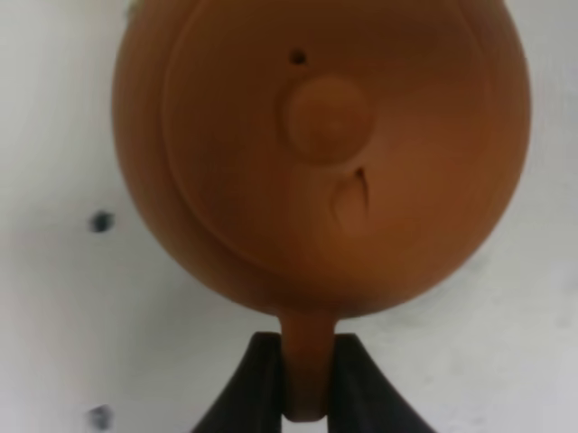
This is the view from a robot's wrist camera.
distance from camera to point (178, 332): 21 cm
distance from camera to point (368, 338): 19 cm
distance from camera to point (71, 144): 23 cm
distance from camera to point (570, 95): 18 cm
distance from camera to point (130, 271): 22 cm
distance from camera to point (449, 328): 19 cm
